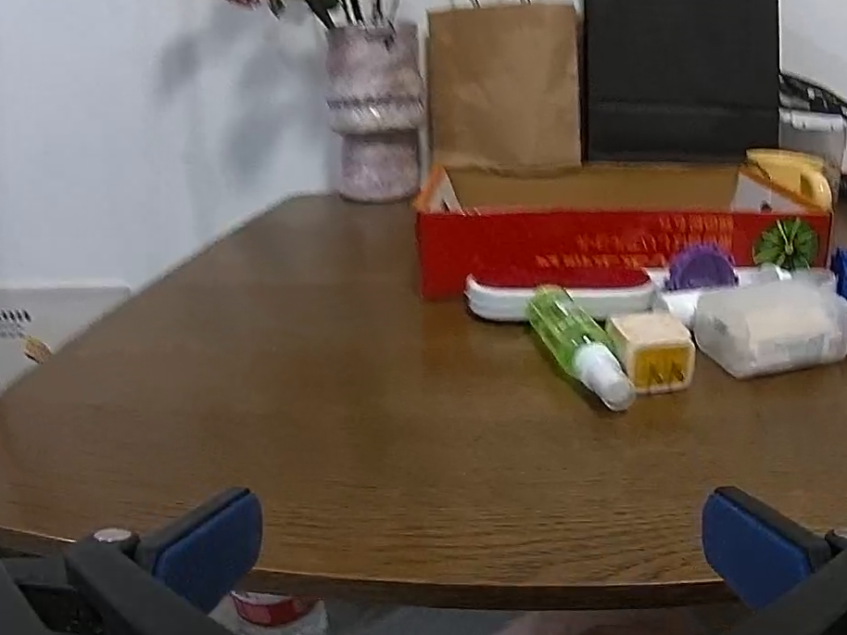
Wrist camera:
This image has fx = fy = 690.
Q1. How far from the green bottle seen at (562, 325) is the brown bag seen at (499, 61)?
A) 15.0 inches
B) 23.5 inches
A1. B)

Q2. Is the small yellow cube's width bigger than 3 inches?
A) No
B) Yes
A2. A)

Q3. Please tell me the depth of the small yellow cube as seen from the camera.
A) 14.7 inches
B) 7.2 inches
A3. A)

